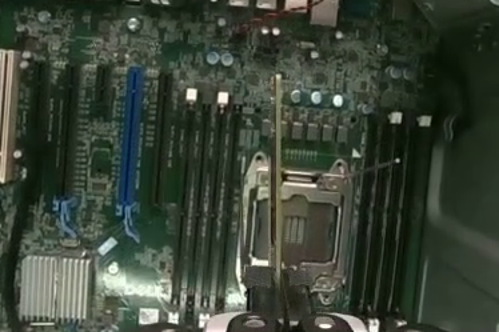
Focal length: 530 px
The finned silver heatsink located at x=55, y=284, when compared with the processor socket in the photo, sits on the left.
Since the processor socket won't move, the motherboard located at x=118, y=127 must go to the right in the image to meet it.
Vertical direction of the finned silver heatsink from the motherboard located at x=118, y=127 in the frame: down
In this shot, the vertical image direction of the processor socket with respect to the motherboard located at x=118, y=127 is down.
